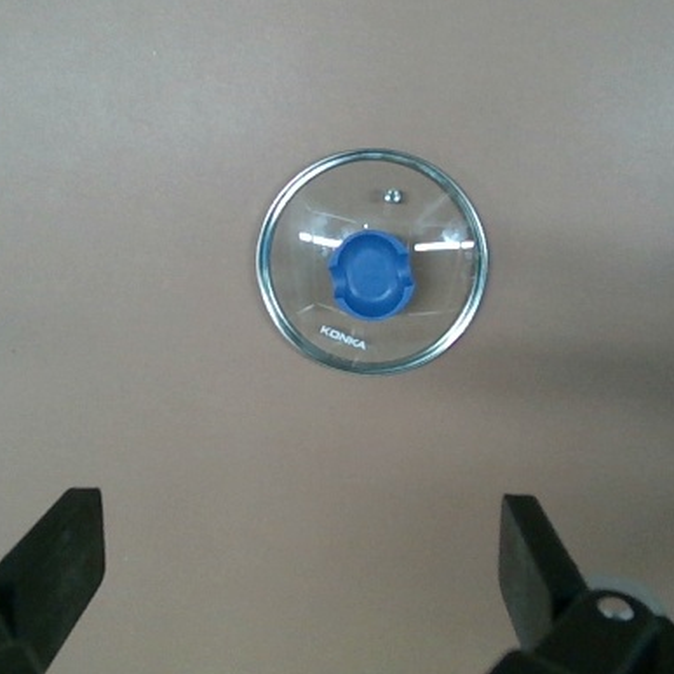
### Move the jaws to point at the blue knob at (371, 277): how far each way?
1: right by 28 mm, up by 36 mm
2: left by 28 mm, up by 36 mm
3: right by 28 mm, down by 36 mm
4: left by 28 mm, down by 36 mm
1

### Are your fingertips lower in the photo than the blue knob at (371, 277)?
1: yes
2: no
1

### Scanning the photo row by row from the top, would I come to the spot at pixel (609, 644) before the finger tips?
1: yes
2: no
2

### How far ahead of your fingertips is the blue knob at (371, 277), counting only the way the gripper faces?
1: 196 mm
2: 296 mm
2

